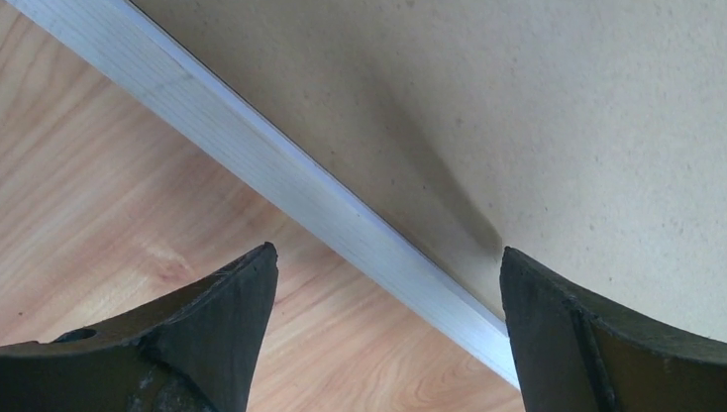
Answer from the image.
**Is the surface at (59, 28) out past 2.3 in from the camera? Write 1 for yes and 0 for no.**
1

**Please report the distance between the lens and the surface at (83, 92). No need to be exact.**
About 0.13 m.

